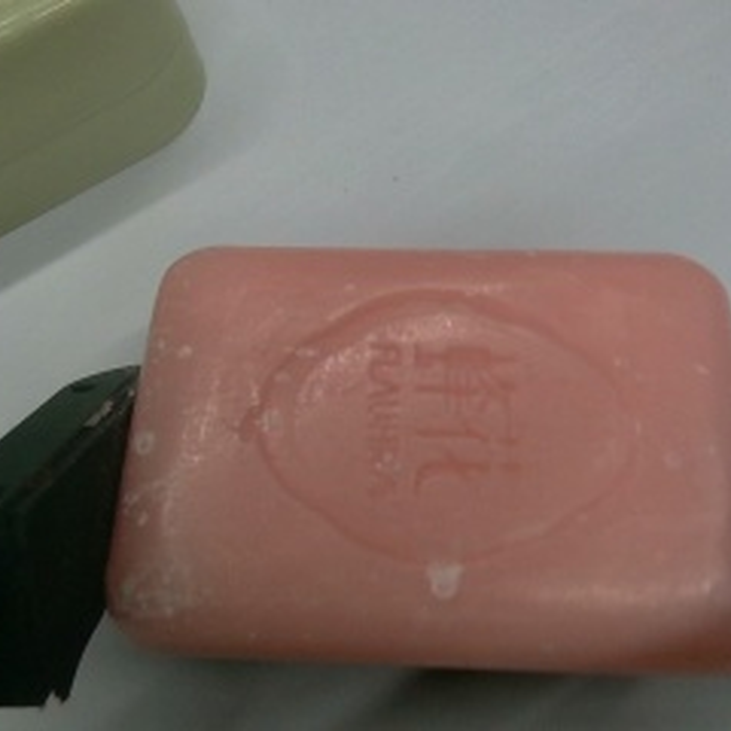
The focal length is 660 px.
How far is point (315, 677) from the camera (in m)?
0.093
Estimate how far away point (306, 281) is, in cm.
7.9
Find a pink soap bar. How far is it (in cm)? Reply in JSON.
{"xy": [443, 485], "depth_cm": 6.9}
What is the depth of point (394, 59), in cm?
13.9
